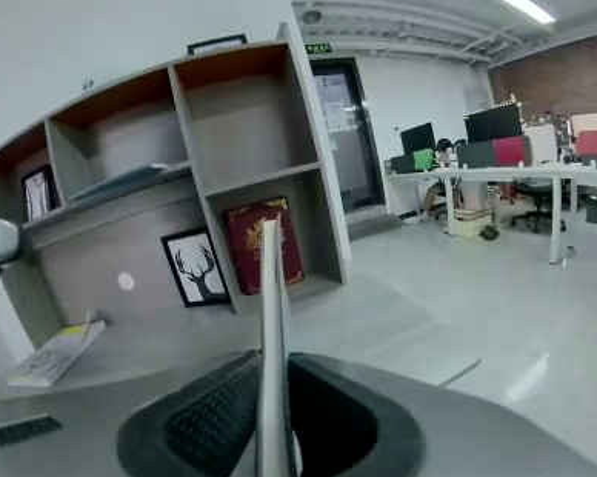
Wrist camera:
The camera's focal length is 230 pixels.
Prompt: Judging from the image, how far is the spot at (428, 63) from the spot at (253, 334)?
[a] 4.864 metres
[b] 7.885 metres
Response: [a] 4.864 metres

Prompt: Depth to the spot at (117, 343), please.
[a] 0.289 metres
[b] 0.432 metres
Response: [b] 0.432 metres

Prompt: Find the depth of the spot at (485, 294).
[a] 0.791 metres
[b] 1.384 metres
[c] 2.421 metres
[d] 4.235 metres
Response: [b] 1.384 metres

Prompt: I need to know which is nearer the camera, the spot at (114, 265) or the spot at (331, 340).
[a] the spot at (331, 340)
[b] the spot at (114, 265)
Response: [a] the spot at (331, 340)

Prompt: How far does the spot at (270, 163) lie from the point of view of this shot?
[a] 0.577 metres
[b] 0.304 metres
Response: [a] 0.577 metres

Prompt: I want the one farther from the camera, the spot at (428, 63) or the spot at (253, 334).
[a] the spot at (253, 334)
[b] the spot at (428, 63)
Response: [b] the spot at (428, 63)

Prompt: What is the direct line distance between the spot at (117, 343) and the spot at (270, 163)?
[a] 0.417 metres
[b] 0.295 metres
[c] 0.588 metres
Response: [c] 0.588 metres

